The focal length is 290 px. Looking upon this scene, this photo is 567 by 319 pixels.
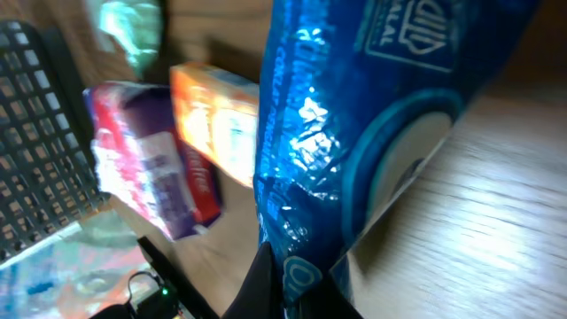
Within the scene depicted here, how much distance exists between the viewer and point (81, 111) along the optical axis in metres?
0.51

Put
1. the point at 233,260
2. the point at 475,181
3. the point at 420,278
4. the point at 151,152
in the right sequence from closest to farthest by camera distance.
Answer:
the point at 475,181, the point at 420,278, the point at 151,152, the point at 233,260

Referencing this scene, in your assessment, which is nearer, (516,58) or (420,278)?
(516,58)

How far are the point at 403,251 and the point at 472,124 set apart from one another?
0.07 meters

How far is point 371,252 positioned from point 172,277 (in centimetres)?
56.7

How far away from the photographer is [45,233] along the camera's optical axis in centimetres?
51.2

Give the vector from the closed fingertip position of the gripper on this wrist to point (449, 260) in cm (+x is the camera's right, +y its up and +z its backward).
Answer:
(7.0, -0.8, -2.3)

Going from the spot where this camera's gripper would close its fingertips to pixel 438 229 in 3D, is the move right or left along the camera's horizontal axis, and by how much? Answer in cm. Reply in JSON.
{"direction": "right", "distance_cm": 6.4}

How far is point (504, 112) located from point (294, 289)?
0.259 feet

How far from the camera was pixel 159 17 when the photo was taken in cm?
19.3

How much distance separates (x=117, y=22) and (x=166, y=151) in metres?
0.09

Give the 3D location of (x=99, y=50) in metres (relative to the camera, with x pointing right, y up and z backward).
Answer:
(-0.220, 0.132, -0.346)

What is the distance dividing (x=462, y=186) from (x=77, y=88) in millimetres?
590

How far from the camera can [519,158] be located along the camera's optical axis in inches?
3.39

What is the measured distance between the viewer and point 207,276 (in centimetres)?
41.5

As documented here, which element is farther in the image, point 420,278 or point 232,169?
point 232,169

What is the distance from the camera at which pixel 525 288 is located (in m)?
0.10

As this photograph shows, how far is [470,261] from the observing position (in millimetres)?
111

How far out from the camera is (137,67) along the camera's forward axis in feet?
0.70

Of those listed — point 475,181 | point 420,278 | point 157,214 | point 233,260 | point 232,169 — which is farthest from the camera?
point 233,260

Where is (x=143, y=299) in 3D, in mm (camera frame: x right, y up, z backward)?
(-271, -278, -560)

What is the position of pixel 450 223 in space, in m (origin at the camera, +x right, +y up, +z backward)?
(0.066, -0.025, -0.111)

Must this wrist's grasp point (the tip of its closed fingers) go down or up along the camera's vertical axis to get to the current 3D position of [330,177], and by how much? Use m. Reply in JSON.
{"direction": "up", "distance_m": 0.031}

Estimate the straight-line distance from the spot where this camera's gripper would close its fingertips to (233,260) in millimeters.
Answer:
232

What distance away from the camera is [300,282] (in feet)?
0.21

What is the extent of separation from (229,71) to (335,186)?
134 mm

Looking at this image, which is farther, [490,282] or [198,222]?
[198,222]
